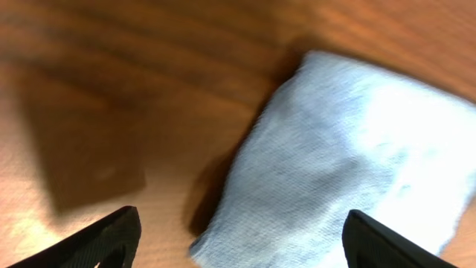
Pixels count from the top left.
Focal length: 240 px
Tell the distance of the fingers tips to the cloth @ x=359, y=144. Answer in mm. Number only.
104
